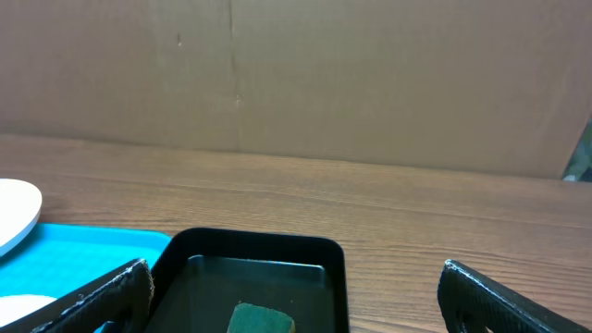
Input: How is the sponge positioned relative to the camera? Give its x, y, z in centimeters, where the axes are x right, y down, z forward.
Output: -3.2, 13.2, 25.5
